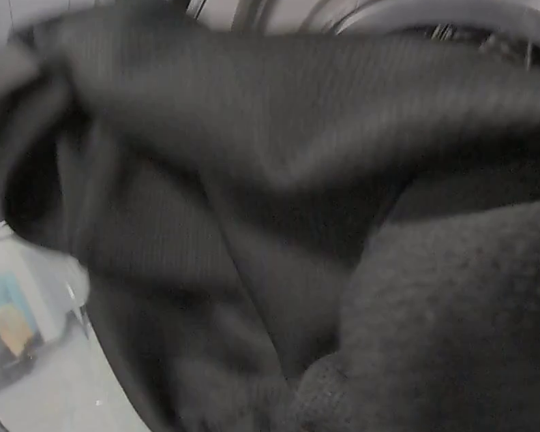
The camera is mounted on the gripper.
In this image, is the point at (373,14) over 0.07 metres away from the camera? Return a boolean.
true
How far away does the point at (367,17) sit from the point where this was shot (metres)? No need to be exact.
Maybe 0.15 metres.
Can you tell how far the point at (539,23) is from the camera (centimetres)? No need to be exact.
It's 8 centimetres away.
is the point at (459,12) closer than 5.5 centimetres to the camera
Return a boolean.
false
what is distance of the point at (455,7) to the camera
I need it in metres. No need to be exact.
Depth: 0.11 metres.
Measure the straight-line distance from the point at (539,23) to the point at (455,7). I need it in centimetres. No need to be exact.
Just about 4 centimetres.
